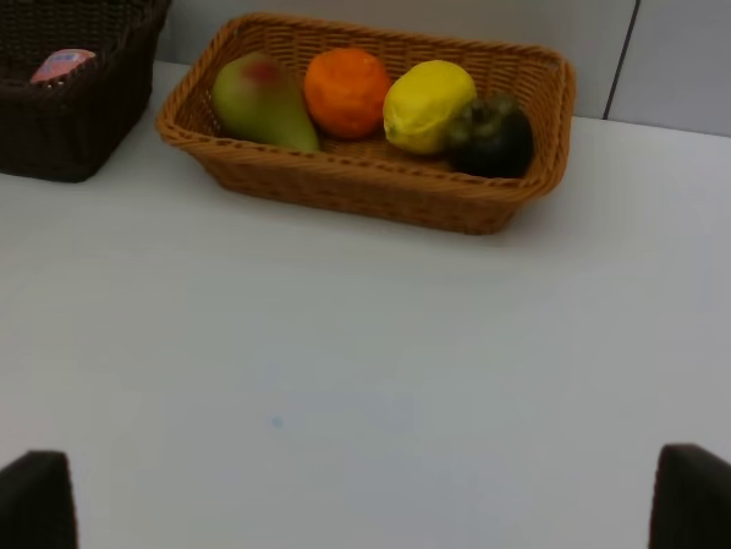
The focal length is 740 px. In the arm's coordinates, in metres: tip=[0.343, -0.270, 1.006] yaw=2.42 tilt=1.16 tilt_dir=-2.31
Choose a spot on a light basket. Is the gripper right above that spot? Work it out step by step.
Light basket: pixel (369, 196)
Where the gripper would land: below the picture
Error right in the picture ≈ 0.034 m
Error up in the picture ≈ 0.359 m
Picture right, in the arm's axes = (cos(yaw), sin(yaw)) = (cos(2.42), sin(2.42)) = (-0.751, 0.661)
Picture up, in the arm's axes = (-sin(yaw), cos(yaw)) = (-0.661, -0.751)
Move = error right * picture right + error up * picture up = 0.034 * (-0.751, 0.661) + 0.359 * (-0.661, -0.751) = (-0.263, -0.247) m
Target = tip + move = (0.343, -0.270) + (-0.263, -0.247) = (0.080, -0.517) m
Distance to move = sqrt((-0.263)^2 + (-0.247)^2) = 0.361 m
Lined up (within 0.02 m)? 0.361 >= 0.02, so no
